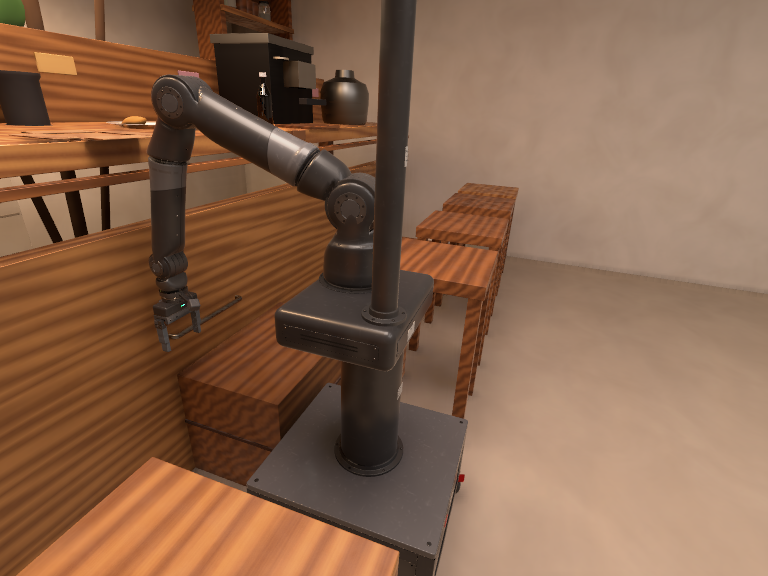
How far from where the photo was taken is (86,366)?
989 mm

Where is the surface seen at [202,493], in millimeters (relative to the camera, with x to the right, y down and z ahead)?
(-254, 288, 565)

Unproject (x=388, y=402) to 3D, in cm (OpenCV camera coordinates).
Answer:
(1.1, 28.7, 101.2)

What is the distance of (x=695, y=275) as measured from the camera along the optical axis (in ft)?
10.774

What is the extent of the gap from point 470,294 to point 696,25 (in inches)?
115.87

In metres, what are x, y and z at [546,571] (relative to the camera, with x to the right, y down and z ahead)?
(0.467, 0.814, 1.159)

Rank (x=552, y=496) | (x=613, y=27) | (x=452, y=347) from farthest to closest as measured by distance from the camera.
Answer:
(x=613, y=27)
(x=452, y=347)
(x=552, y=496)

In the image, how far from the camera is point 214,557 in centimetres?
48.6

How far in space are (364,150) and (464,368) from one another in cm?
292.7

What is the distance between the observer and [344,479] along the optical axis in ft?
3.478

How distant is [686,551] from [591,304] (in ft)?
6.027

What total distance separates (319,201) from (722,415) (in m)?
2.091

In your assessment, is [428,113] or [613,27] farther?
[428,113]

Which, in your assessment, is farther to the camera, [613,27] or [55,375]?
[613,27]

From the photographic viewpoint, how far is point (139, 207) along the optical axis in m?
3.253

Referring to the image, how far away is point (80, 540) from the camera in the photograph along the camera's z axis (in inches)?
19.60

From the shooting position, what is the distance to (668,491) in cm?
142.8

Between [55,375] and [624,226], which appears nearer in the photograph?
[55,375]

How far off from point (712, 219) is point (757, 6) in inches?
54.68

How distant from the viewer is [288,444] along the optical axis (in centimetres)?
116.2

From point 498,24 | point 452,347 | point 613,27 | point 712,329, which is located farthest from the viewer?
point 498,24

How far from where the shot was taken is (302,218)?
1.833 meters

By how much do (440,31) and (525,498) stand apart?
3.370 meters
